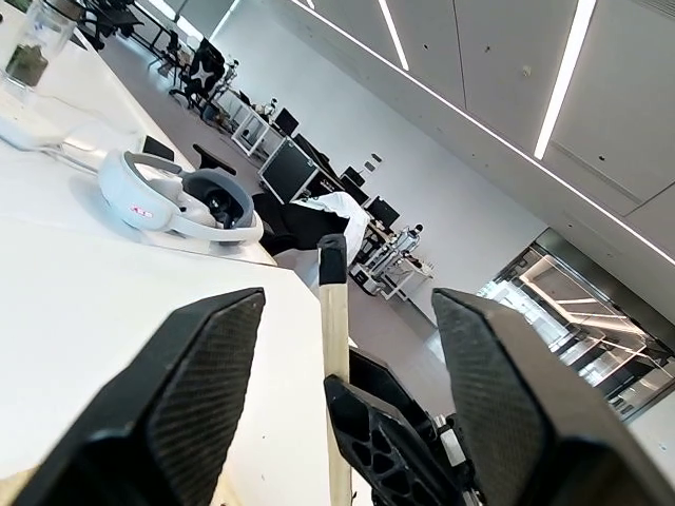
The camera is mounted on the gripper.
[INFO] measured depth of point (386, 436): 12 cm
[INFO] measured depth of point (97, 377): 28 cm
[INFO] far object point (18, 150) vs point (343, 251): point (18, 150)
